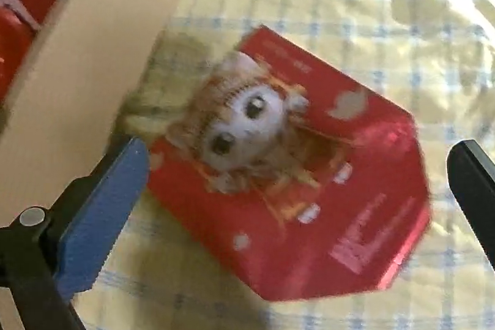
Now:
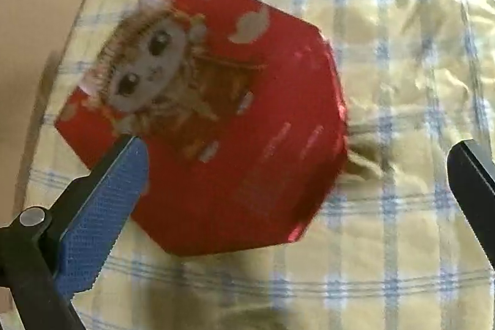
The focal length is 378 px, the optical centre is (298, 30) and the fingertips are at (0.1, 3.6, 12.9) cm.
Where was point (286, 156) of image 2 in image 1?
[379, 222]
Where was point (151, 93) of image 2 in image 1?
[248, 154]
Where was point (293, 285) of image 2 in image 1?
[368, 322]
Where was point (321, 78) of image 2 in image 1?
[412, 158]
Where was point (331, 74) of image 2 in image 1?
[420, 155]
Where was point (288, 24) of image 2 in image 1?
[383, 107]
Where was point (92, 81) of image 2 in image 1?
[180, 133]
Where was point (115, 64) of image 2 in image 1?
[208, 121]
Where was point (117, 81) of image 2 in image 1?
[211, 139]
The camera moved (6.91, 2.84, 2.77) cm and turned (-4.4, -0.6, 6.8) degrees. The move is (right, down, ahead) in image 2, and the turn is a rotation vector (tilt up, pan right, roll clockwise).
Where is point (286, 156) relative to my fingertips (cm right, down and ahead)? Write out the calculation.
Same point in image 1: (379, 222)
Lens distortion: too large to triangulate
Depth ≈ 18.0 cm
Right of the camera ≈ -0.6 cm
Down from the camera ≈ 6.2 cm
From the fingertips = (right, down, depth) - fingertips = (-0.6, 6.2, 18.0) - (0.1, 3.6, 12.9) = (-0.7, 2.6, 5.1) cm
Would the fingertips close on that exact spot? no
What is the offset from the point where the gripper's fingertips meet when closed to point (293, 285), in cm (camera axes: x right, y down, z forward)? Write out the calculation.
Same point in image 1: (368, 322)
Lens distortion: too large to triangulate
Depth ≈ 16.6 cm
Right of the camera ≈ -0.3 cm
Down from the camera ≈ 13.4 cm
From the fingertips = (right, down, depth) - fingertips = (-0.3, 13.4, 16.6) - (0.1, 3.6, 12.9) = (-0.4, 9.8, 3.7) cm
Would the fingertips close on that exact spot? no
